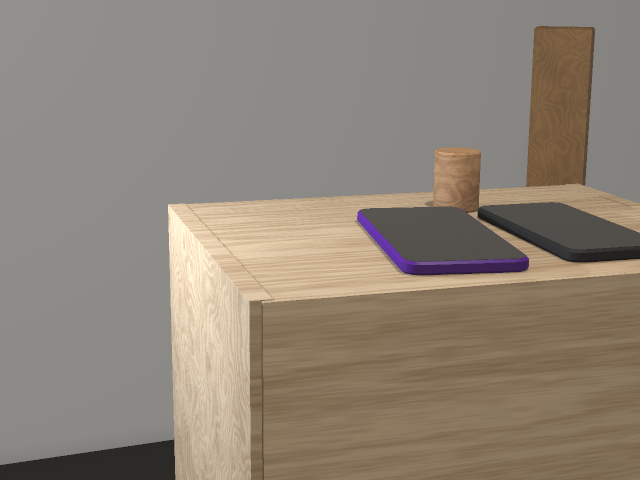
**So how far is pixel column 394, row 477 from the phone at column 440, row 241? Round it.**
15cm.

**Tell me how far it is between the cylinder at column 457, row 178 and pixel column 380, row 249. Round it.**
13cm.

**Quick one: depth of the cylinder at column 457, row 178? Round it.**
78cm.

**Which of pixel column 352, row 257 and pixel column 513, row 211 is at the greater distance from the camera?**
Pixel column 513, row 211.

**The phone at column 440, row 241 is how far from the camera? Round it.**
66cm.

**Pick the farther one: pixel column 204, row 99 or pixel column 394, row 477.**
Pixel column 204, row 99.

